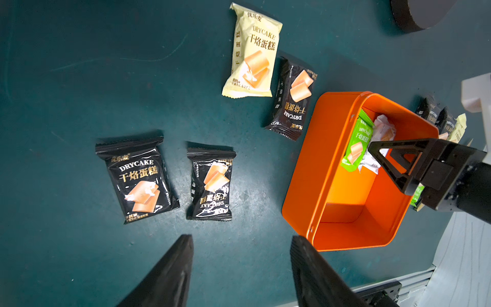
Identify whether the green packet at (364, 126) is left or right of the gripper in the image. right
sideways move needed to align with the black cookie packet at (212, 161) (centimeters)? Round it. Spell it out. three centimetres left
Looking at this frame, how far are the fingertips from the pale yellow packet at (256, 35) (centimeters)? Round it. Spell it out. sixteen centimetres
